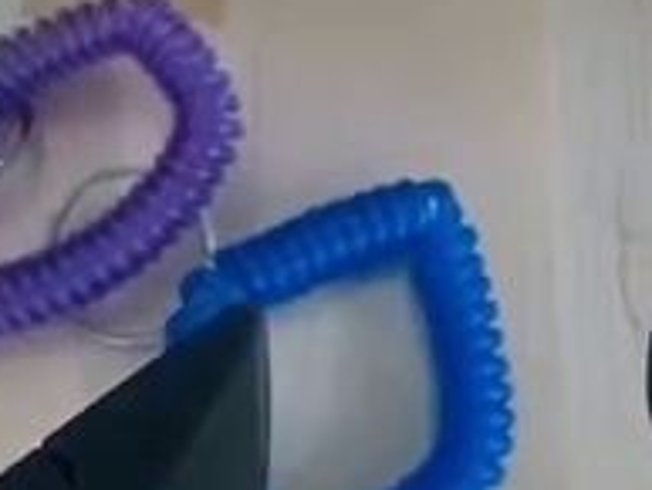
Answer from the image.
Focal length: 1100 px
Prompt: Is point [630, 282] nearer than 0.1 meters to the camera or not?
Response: No

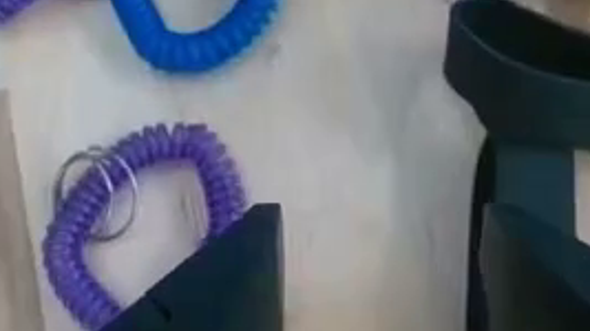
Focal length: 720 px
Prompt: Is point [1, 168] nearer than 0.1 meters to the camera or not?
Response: No

